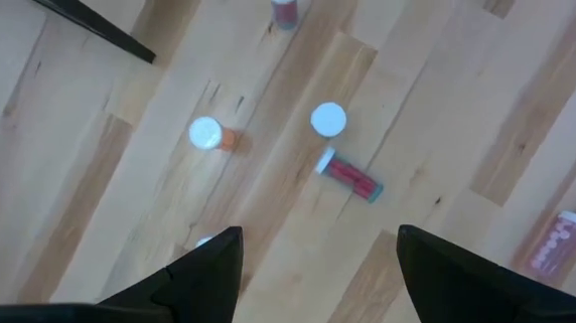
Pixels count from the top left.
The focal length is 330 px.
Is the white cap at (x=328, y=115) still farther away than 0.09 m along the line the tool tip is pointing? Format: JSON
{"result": true}
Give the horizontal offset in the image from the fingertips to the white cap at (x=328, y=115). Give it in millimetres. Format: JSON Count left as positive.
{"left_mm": -19}
